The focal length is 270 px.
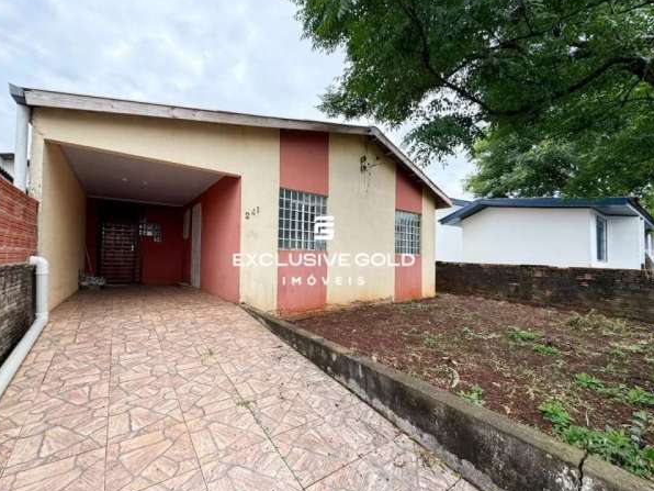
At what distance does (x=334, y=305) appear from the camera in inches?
276

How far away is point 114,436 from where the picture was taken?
1975mm

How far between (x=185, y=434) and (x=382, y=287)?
6.51 m

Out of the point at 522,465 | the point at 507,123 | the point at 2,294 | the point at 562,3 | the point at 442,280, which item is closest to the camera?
the point at 522,465

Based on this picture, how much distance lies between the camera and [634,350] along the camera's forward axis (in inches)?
172

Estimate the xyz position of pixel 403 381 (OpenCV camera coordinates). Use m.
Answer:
(0.66, 1.19, 2.37)

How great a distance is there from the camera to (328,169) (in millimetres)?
6857

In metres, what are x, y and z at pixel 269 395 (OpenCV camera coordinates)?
(-0.57, 1.49, 2.69)

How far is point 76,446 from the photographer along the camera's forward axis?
1.86 m

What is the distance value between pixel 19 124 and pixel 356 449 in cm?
588

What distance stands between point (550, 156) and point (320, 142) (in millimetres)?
13634

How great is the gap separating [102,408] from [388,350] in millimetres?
3296

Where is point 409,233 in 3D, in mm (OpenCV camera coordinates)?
(2719, -392, 9051)

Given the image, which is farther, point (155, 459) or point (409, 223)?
point (409, 223)

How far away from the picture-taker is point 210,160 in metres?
5.18

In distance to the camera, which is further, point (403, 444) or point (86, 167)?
point (86, 167)

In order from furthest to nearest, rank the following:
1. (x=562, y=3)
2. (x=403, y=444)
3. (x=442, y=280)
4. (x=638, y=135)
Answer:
(x=442, y=280) → (x=638, y=135) → (x=562, y=3) → (x=403, y=444)

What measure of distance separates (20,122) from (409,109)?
6.38m

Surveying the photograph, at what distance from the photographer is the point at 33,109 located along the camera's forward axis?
4.00m

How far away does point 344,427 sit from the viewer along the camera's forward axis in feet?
7.56

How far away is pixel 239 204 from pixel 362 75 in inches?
133

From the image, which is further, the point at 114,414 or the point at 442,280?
the point at 442,280

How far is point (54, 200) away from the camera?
4.69 meters
